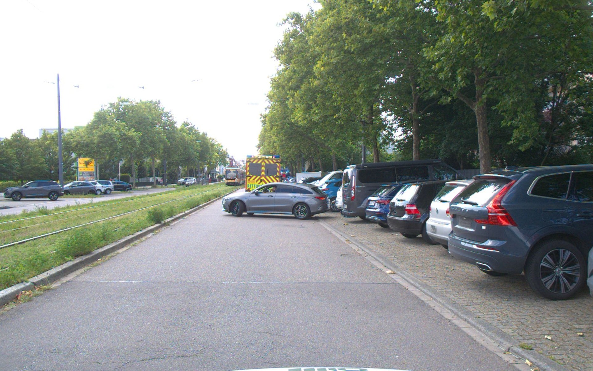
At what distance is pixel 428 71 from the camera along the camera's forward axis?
1806 centimetres

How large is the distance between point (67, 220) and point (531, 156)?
23845mm

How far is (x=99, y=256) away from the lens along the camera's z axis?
9468 millimetres

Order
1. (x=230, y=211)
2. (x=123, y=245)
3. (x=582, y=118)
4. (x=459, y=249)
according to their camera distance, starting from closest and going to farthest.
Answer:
(x=459, y=249) < (x=123, y=245) < (x=230, y=211) < (x=582, y=118)

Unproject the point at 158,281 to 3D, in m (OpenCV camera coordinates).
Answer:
(-2.14, 1.41, 7.47)

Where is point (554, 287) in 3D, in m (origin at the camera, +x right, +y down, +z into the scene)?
(3.20, 1.26, 6.31)

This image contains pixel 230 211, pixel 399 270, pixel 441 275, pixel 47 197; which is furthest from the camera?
pixel 47 197

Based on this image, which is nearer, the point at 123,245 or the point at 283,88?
the point at 123,245

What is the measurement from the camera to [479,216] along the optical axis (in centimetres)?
676

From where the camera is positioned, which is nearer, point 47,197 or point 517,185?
point 517,185

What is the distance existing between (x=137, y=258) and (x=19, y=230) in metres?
6.94

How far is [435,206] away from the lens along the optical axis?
1017cm

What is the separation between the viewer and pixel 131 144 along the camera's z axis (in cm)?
6001

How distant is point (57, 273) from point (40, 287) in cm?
73

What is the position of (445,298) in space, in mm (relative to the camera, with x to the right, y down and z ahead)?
(1901, 1454, 6583)

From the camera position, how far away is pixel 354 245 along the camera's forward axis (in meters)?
12.1

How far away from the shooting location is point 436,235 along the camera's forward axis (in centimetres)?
995

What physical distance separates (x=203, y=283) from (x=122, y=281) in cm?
123

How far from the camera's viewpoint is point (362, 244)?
12.1 metres

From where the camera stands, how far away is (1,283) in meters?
6.64

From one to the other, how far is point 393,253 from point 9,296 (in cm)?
706

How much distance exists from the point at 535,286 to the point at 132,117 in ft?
236

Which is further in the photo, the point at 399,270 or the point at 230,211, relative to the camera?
the point at 230,211
